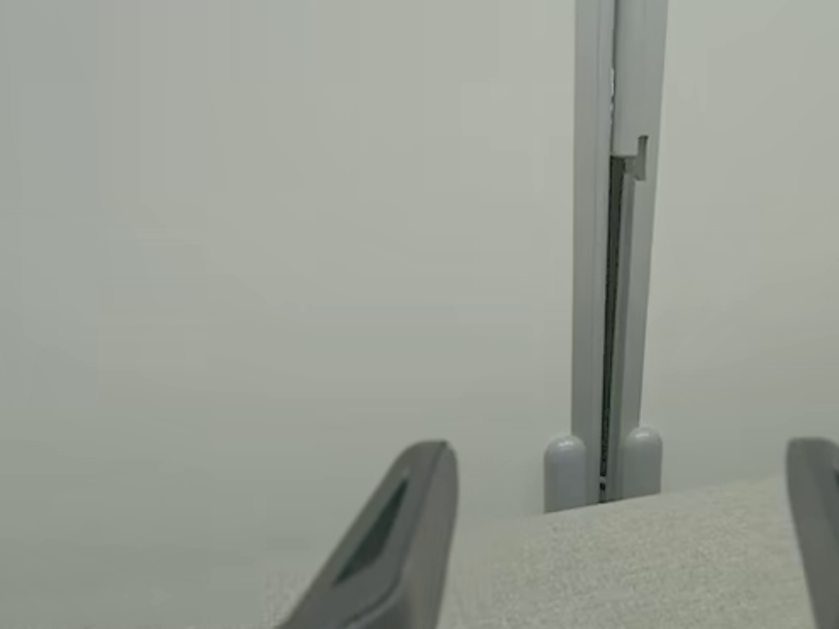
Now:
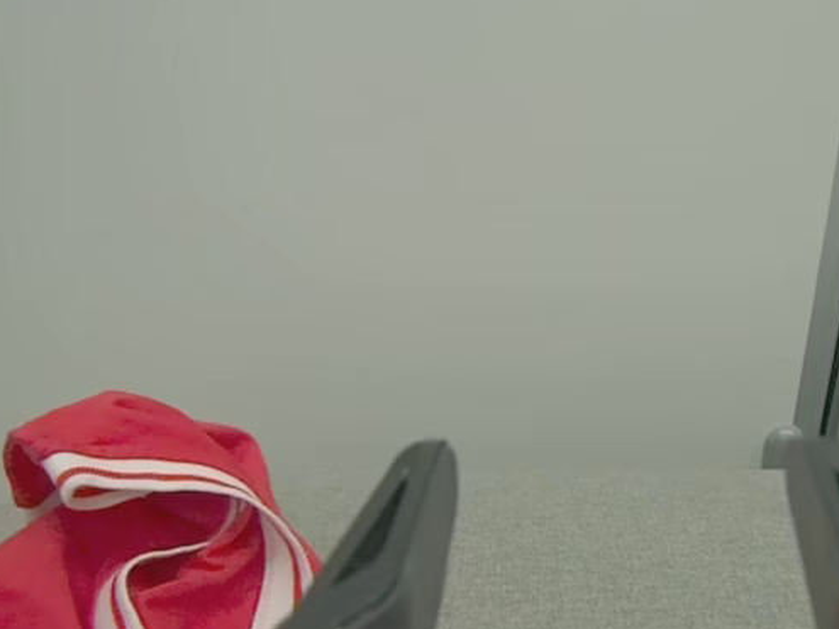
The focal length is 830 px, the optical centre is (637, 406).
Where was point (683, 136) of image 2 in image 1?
[393, 129]
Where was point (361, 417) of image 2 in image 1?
[43, 506]
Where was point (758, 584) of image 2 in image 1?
out of view
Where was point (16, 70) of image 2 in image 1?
out of view
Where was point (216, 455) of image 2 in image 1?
out of view
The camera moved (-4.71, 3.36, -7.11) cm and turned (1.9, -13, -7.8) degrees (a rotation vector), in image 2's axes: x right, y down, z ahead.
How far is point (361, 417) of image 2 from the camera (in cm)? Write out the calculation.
Match in image 1: (43, 506)
Lens distortion: too large to triangulate
Estimated depth ≈ 74.8 cm
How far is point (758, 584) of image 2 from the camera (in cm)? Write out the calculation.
Match in image 1: out of view, so can't triangulate
Estimated depth ≈ 35.9 cm
